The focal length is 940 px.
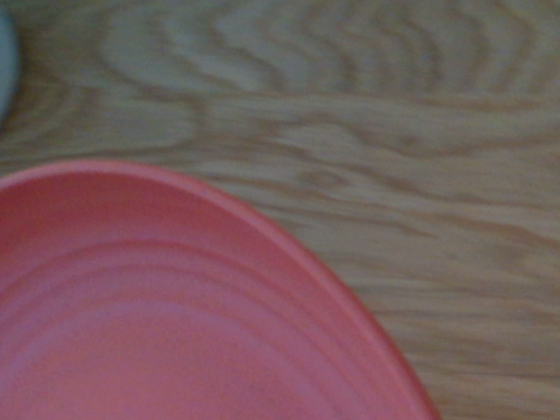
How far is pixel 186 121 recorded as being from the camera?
1.160 ft

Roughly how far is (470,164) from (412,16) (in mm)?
60

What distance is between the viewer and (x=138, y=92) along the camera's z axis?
0.367m

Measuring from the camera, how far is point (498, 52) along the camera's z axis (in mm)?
318

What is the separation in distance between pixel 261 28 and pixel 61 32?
93mm

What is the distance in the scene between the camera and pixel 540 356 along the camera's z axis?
0.285 metres

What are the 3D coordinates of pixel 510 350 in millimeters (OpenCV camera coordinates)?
(70, 43, 288)

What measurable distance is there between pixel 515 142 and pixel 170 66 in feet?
0.445

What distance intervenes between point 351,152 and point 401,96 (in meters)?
0.025

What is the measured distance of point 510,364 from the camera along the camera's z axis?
287 millimetres

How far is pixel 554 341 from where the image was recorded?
0.285 meters

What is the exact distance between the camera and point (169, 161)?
1.154ft

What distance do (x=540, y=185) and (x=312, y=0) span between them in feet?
0.359

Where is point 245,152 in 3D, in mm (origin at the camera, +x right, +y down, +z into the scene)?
(-12, -21, 339)

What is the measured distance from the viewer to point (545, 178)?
29.7cm

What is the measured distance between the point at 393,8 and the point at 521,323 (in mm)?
120

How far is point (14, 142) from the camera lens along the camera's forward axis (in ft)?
1.263

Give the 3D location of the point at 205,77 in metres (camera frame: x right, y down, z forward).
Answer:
(-0.028, -0.050, 0.356)
